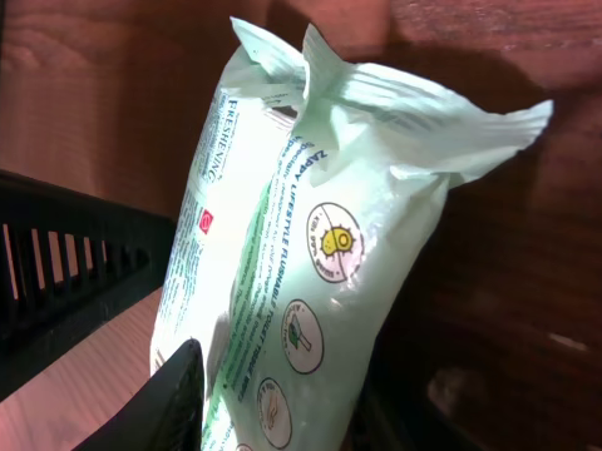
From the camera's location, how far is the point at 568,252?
0.074m

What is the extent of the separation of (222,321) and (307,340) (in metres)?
0.026

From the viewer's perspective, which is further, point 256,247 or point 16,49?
point 16,49

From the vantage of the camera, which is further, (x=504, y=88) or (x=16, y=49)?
(x=16, y=49)

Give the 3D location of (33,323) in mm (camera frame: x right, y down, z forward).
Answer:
(-74, 27, 106)

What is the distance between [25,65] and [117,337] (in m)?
0.208

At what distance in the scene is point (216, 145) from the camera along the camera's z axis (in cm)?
9.8

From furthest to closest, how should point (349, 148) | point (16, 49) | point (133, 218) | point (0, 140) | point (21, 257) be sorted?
point (0, 140) > point (16, 49) > point (133, 218) > point (21, 257) > point (349, 148)

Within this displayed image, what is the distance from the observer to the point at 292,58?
0.099m

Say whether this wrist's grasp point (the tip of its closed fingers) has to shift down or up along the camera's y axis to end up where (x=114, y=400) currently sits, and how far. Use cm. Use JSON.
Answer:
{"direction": "down", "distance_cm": 4.7}

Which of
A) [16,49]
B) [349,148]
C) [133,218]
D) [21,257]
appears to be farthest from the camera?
[16,49]

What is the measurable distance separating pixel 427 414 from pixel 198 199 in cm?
6.9

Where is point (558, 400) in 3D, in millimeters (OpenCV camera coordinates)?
(45, 31, 75)

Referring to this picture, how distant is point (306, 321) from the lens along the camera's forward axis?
7.4cm

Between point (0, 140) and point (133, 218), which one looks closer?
point (133, 218)

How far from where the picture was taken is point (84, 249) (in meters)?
0.117

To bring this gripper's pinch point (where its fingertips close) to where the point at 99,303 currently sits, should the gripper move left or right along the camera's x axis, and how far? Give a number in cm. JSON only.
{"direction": "left", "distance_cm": 5.2}

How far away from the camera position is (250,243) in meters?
0.086

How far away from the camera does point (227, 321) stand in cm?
9.0

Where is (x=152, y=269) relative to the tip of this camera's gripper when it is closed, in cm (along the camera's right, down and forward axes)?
(-3.9, -2.0, 3.3)

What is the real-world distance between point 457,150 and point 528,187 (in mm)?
17

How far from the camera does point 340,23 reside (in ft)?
0.337

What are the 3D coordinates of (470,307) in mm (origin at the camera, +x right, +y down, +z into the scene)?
(34, 16, 84)

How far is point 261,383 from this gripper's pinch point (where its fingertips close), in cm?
1.3

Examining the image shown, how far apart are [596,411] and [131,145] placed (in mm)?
169

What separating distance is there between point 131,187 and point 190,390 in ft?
0.379

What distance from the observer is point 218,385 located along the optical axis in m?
0.091
